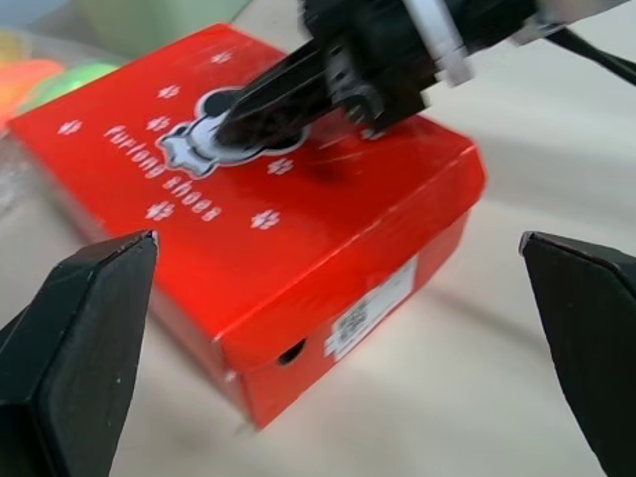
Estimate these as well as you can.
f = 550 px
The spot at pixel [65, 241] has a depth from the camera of 34 cm.
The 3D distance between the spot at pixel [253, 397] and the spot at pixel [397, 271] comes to 8 cm.
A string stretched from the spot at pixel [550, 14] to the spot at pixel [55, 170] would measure 24 cm.
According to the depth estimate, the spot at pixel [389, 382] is 25 cm from the camera.
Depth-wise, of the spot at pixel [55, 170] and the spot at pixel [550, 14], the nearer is the spot at pixel [550, 14].
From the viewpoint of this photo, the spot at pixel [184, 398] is 25 cm away.
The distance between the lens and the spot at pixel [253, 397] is 22 cm.
